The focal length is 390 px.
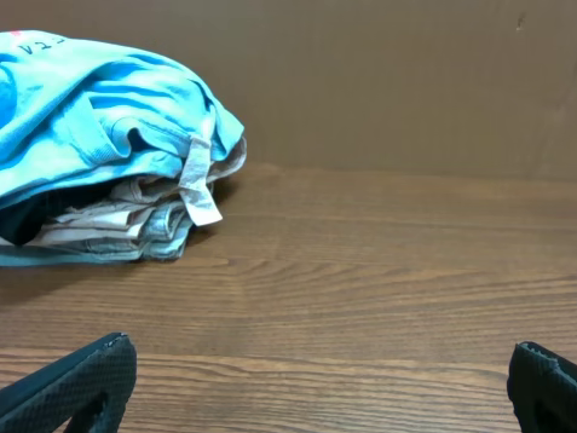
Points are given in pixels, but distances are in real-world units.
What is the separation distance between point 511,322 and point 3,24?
0.697 m

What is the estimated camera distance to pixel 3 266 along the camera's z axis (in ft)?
1.309

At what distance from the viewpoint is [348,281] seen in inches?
15.01

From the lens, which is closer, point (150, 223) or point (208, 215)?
point (150, 223)

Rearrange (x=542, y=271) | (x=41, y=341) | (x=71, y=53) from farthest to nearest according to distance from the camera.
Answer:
(x=542, y=271)
(x=71, y=53)
(x=41, y=341)

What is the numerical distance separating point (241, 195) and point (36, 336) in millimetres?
280

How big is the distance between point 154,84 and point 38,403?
0.351 m

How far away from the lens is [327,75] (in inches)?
21.34

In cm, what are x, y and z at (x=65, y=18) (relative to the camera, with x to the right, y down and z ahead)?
(-28.5, -25.5, 53.1)

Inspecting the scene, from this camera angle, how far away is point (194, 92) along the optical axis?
41.0 centimetres

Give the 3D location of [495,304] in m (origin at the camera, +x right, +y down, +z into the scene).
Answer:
(0.196, 0.083, 0.353)

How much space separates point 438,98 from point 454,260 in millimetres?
258

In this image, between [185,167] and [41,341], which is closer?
[41,341]

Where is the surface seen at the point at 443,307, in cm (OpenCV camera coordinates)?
(14.3, 8.4, 34.9)

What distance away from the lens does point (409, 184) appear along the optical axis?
573 millimetres

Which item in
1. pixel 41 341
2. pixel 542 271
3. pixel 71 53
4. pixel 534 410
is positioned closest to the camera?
pixel 534 410

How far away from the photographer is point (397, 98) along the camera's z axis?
1.807 feet

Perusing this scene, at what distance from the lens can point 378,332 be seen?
1.065 feet

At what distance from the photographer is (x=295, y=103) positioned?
0.568 meters

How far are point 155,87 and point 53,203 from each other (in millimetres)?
131

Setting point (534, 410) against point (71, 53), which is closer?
point (534, 410)

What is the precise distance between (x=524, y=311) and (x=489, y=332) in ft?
0.166

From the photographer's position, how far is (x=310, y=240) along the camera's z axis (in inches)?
17.51
